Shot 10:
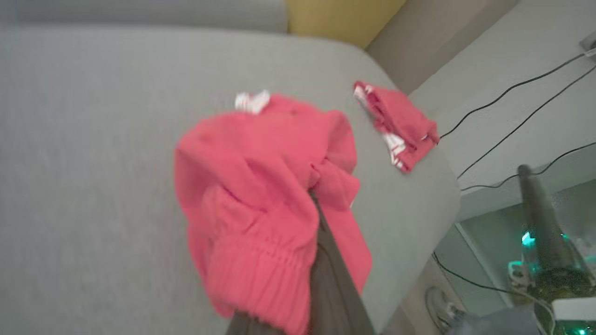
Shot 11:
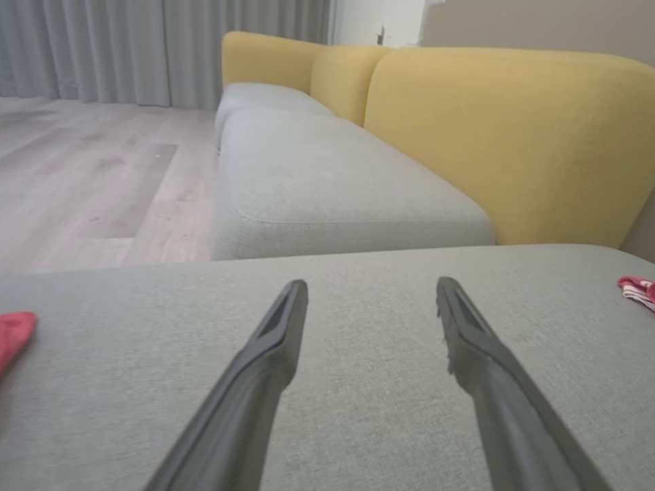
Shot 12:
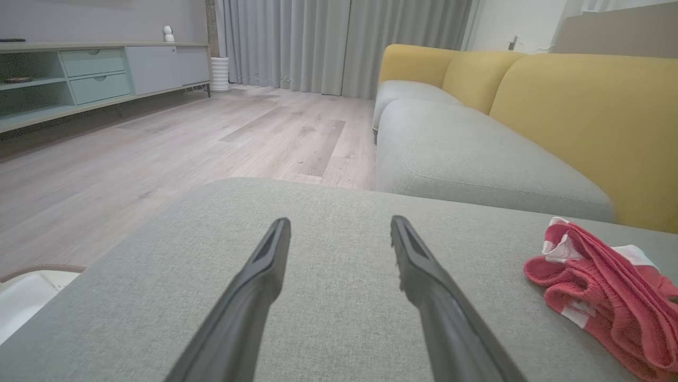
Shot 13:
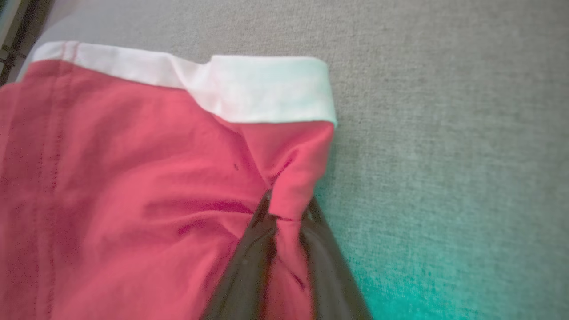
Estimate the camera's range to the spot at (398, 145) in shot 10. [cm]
43.1
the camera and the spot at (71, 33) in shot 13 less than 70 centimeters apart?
yes
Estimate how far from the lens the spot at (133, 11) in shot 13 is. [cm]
22.6
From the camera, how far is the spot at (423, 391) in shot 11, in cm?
21.9
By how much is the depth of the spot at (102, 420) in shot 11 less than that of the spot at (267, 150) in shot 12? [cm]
136.8
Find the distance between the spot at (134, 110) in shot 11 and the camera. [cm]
298.8
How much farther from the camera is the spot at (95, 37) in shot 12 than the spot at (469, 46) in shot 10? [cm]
101.0
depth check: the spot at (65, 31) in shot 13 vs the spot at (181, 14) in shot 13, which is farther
spot at (65, 31) in shot 13
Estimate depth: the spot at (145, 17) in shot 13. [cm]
21.1
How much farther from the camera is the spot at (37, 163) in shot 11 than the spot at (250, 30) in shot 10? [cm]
111.8
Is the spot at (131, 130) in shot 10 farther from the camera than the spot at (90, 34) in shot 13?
no
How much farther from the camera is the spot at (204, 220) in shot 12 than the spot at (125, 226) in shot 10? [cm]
15.8
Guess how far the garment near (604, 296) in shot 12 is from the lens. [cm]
20.0
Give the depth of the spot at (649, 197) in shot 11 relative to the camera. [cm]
67.5
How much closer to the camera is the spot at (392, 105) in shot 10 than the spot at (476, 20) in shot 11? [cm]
84.6
